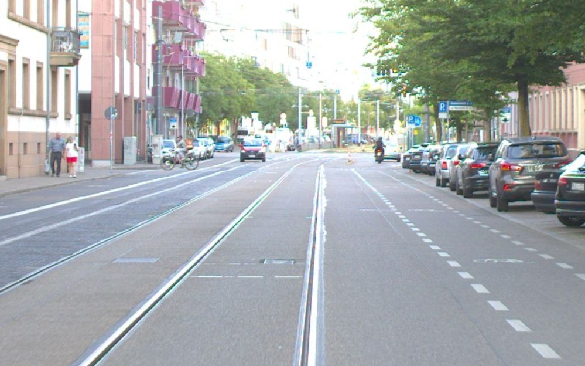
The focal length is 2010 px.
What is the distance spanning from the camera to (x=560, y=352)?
14.2 m

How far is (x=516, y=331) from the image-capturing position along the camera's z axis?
51.1 ft

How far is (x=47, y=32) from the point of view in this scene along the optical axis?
73.0 m

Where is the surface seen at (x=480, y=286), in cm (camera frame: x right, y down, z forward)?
(188, 103, 2006)

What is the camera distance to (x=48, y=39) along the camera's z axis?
7304 centimetres

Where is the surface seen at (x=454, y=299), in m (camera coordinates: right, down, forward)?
(1.49, 1.06, 18.51)

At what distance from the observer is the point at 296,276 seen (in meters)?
20.9

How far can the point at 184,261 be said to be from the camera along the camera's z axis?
75.8 ft

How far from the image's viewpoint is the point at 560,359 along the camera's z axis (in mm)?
13829

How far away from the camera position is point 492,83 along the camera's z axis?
70653 mm

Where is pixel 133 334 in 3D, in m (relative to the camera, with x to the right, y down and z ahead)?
(-1.18, 1.11, 14.94)

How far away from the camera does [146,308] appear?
17.2m
